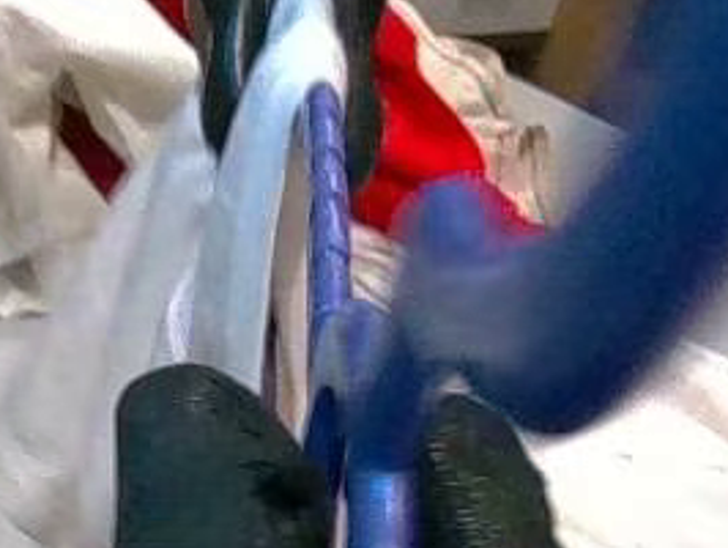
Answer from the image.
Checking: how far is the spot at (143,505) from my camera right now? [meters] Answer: 0.070
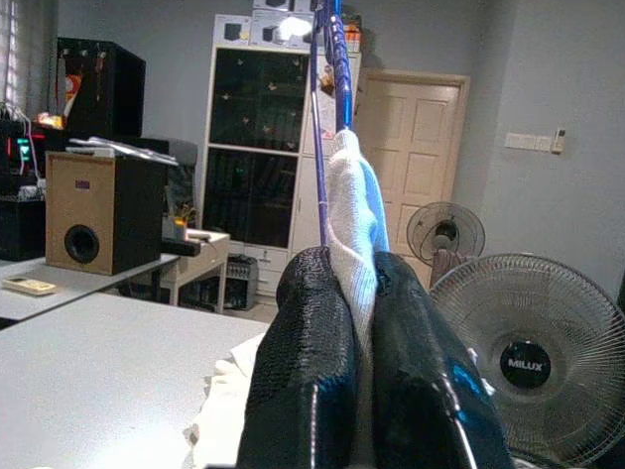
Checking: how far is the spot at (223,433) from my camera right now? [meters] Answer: 0.528
